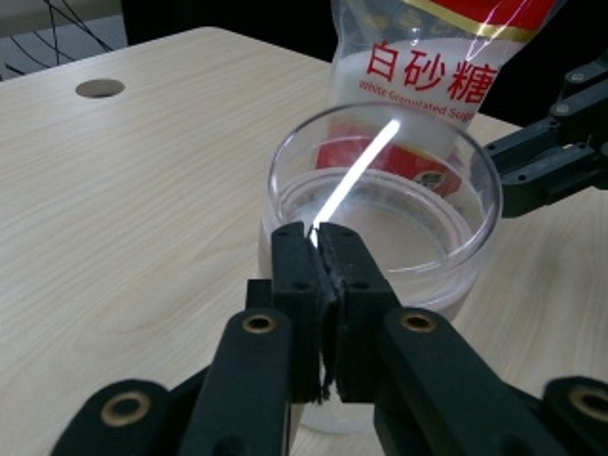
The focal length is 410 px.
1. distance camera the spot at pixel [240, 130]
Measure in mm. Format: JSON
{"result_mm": 379}
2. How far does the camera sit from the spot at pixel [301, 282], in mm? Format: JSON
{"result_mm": 82}
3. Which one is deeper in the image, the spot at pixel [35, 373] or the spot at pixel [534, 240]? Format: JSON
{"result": "spot at pixel [534, 240]"}
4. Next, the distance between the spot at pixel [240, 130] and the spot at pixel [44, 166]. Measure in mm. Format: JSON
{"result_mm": 165}
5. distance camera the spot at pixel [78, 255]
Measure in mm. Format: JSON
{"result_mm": 246}
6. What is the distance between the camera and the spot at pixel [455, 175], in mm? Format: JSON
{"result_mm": 152}
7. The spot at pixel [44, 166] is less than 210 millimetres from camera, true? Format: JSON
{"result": false}
